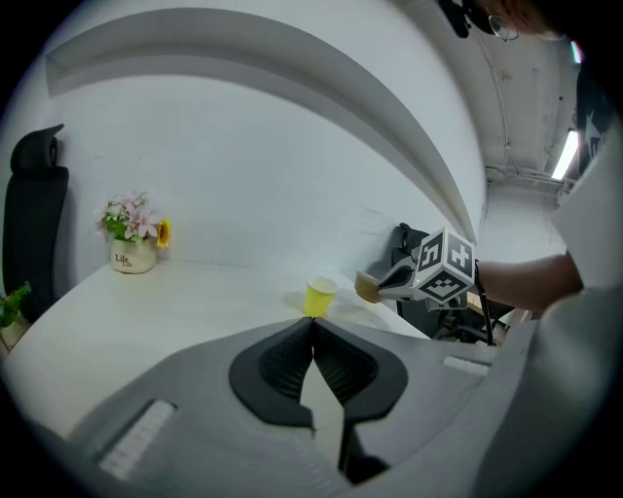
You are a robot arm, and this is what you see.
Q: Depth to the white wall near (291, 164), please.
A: Its depth is about 42.8 cm.
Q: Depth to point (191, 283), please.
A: Its depth is about 28.6 cm.
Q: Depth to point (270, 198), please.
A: Its depth is about 43.4 cm.
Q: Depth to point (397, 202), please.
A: Its depth is about 70.2 cm.
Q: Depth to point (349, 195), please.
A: Its depth is about 55.5 cm.
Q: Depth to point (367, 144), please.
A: Its depth is about 52.0 cm.
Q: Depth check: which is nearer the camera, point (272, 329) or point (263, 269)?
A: The nearer one is point (272, 329).
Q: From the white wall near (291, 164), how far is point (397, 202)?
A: It's about 59.0 cm.
